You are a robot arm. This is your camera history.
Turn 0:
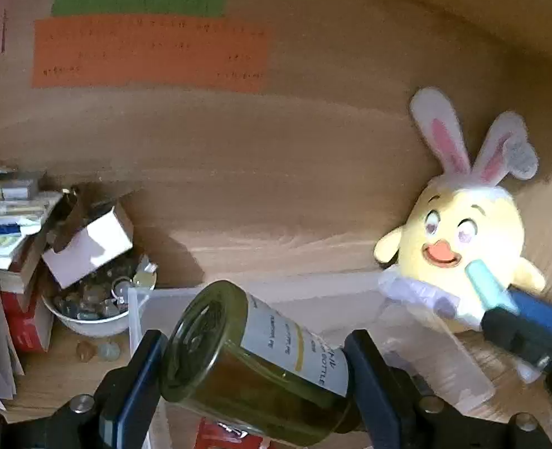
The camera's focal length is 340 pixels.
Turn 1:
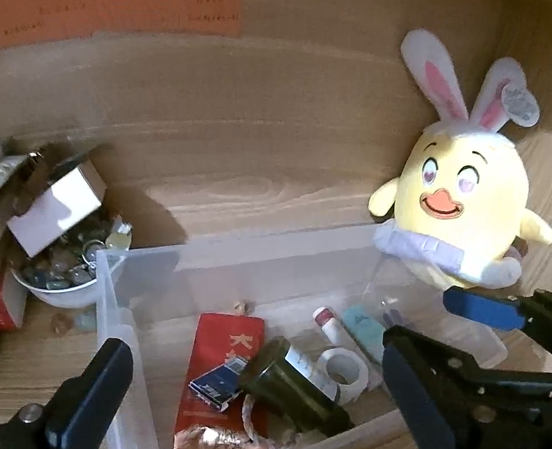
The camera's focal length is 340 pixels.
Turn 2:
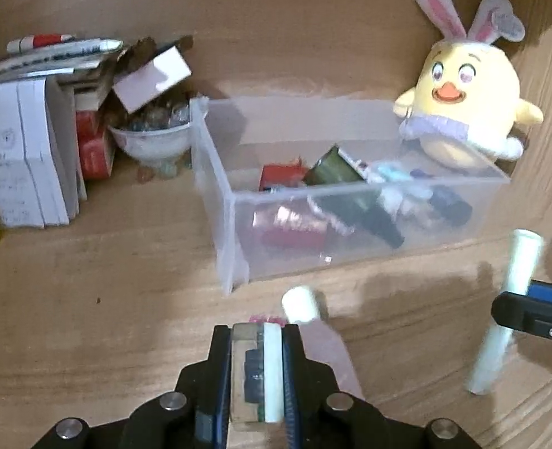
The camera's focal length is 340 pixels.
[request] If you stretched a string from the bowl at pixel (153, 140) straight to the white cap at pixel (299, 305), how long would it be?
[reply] 20.6 cm
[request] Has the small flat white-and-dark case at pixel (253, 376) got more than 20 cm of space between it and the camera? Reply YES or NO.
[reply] NO
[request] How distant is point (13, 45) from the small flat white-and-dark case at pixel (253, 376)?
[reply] 40.8 cm
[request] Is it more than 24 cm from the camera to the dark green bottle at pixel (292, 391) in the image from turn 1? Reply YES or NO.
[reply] NO
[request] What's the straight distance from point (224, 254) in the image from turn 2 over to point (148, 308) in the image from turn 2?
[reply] 6.3 cm
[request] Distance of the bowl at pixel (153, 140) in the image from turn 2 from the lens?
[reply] 30.0 cm
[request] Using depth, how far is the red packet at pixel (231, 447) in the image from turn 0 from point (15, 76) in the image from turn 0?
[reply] 33.9 cm
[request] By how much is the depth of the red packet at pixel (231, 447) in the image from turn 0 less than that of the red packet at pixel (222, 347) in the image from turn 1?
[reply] 5.5 cm
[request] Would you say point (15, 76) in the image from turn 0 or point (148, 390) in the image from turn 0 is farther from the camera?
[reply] Point (15, 76) in the image from turn 0
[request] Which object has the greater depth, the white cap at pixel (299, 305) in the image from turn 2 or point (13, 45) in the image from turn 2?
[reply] Point (13, 45) in the image from turn 2
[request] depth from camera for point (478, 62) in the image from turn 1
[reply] 34.6 cm
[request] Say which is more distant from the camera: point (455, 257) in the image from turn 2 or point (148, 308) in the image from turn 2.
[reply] Point (455, 257) in the image from turn 2
